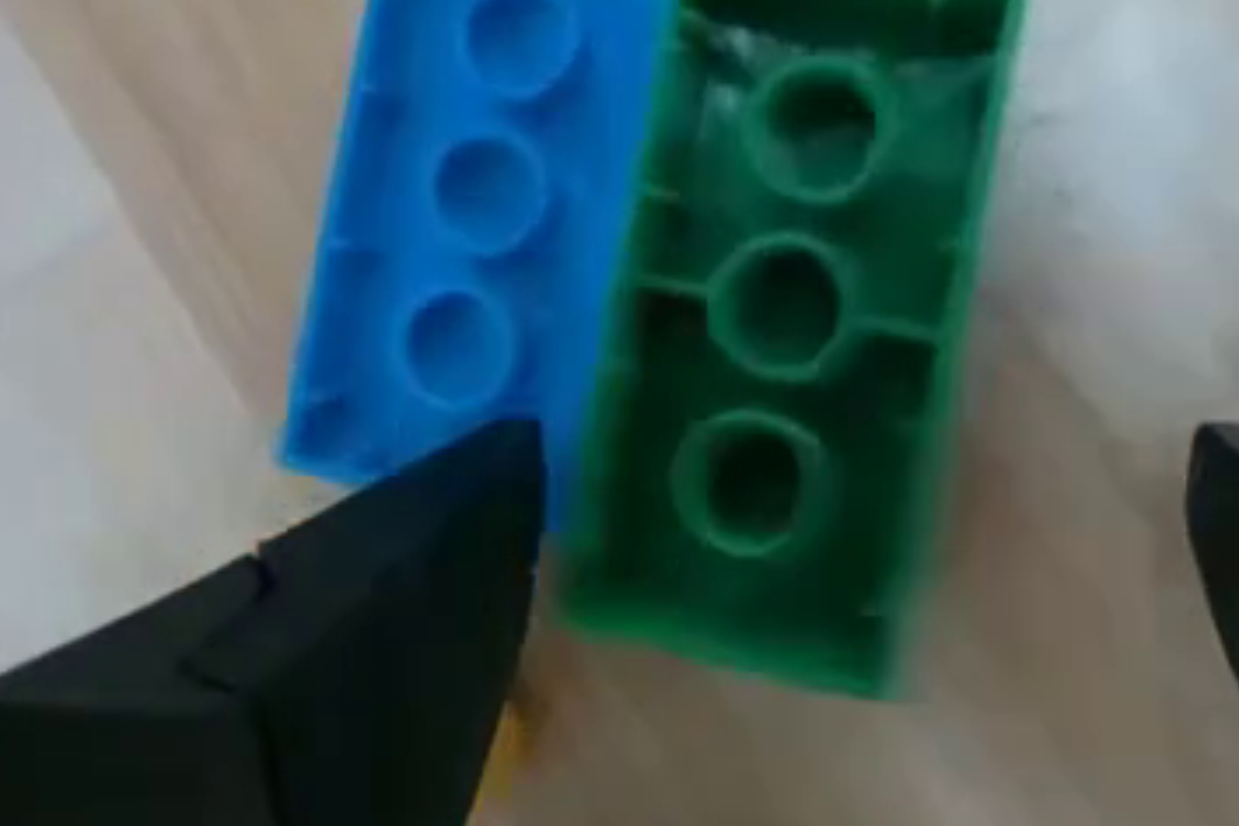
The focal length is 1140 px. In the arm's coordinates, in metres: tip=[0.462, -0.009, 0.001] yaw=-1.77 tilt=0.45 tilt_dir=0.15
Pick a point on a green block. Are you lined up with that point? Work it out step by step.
Green block: at (799, 302)
Spot straight below the gripper: (873, 463)
Offset right in the picture ≈ -0.006 m
Offset up in the picture ≈ 0.015 m
Picture right, in the arm's axes = (cos(yaw), sin(yaw)) = (cos(-1.77), sin(-1.77)) = (-0.198, -0.980)
Picture up, in the arm's axes = (-sin(yaw), cos(yaw)) = (0.980, -0.198)
Move = offset right * picture right + offset up * picture up = -0.006 * (-0.198, -0.980) + 0.015 * (0.980, -0.198) = (0.016, 0.003) m
Goal = tip + move = (0.462, -0.009) + (0.016, 0.003) = (0.478, -0.006) m
Distance to move = sqrt(0.016^2 + 0.003^2) = 0.016 m
Lined up (within 0.02 m)? 0.016 < 0.02, so yes
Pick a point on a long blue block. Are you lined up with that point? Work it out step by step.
Long blue block: at (519, 54)
Spot straight below the gripper: (873, 463)
Offset right in the picture ≈ -0.035 m
Offset up in the picture ≈ 0.041 m
Picture right, in the arm's axes = (cos(yaw), sin(yaw)) = (cos(-1.77), sin(-1.77)) = (-0.198, -0.980)
Picture up, in the arm's axes = (-sin(yaw), cos(yaw)) = (0.980, -0.198)
Move = offset right * picture right + offset up * picture up = -0.035 * (-0.198, -0.980) + 0.041 * (0.980, -0.198) = (0.047, 0.026) m
Goal = tip + move = (0.462, -0.009) + (0.047, 0.026) = (0.509, 0.017) m
Distance to move = sqrt(0.047^2 + 0.026^2) = 0.054 m
Lined up (within 0.02 m)? 0.054 >= 0.02, so no
